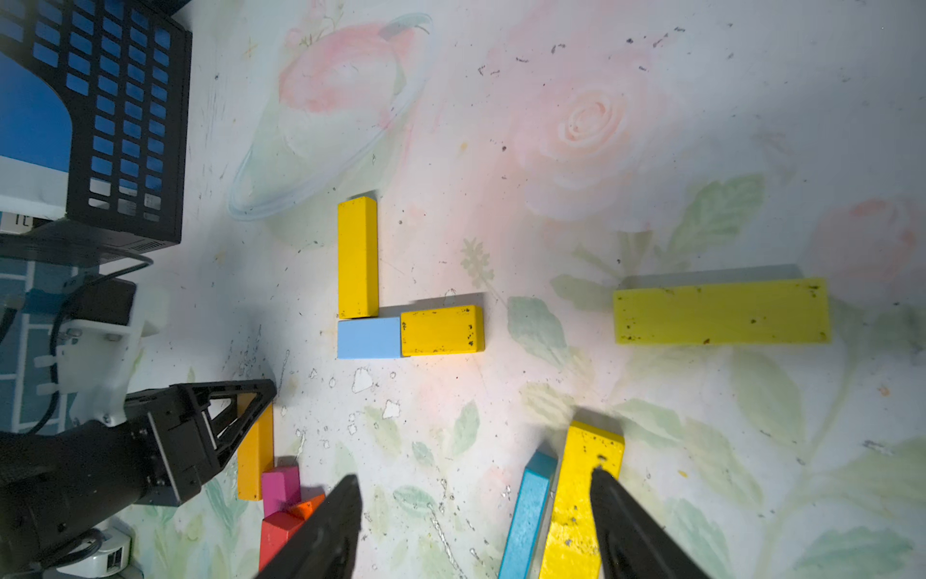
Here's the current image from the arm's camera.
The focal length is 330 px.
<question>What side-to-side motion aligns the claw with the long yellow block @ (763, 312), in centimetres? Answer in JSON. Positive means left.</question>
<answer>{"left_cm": -14.4}</answer>
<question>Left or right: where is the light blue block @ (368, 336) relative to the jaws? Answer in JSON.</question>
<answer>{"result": "left"}</answer>
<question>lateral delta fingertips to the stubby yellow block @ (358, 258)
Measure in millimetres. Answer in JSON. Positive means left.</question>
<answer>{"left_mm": 86}</answer>
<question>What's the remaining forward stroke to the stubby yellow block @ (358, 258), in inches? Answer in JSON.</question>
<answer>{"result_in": 7.1}</answer>
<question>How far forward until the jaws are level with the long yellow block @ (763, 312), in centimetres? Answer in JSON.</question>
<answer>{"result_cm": 7.6}</answer>
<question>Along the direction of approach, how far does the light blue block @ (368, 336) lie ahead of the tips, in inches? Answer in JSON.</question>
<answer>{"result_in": 5.8}</answer>
